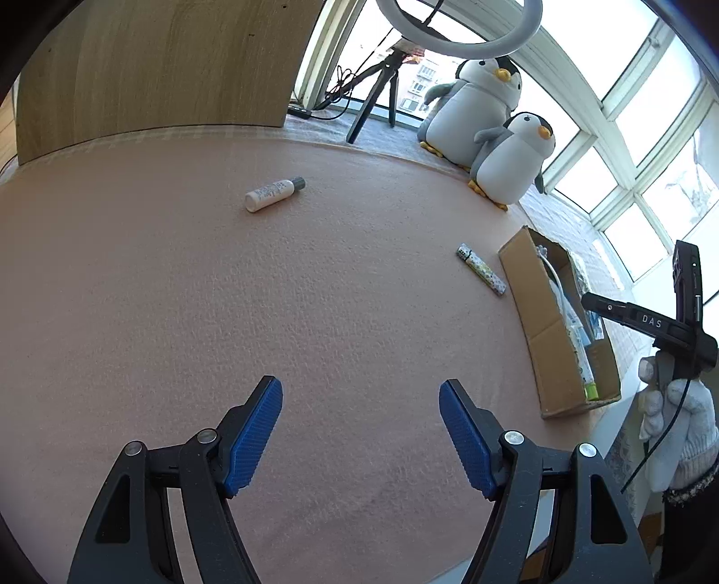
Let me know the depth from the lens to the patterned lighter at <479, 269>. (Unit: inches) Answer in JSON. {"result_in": 12.7}
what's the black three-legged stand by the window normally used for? it's normally used to hold something like a camera or light steady.
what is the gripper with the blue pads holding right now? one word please nothing
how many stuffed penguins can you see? there are two stuffed penguins.
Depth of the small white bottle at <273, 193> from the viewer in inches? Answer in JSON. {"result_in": 9.8}
